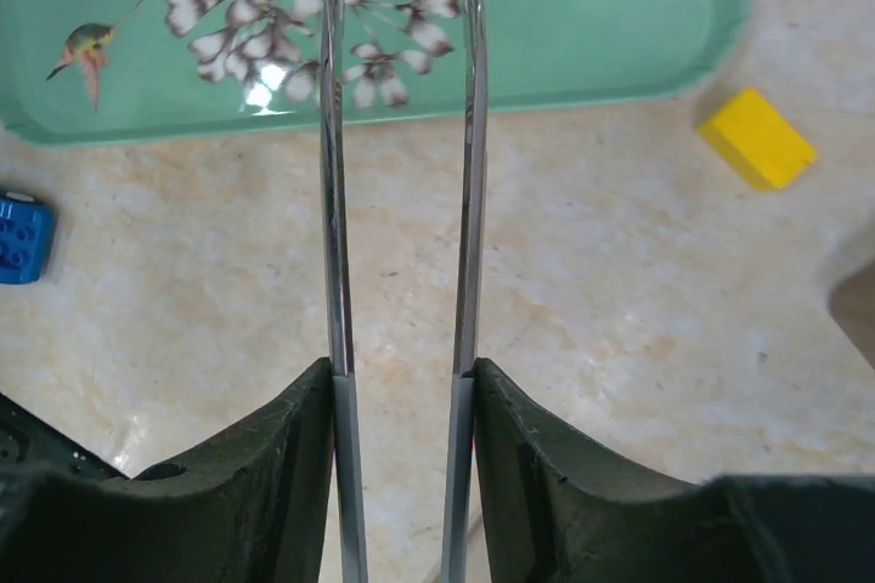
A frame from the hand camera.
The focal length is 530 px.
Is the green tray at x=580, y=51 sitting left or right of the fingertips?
right

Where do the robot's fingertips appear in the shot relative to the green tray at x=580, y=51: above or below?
below

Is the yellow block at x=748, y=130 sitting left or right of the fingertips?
right

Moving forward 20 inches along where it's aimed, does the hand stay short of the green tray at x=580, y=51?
no

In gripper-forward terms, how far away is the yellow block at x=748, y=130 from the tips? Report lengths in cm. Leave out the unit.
15

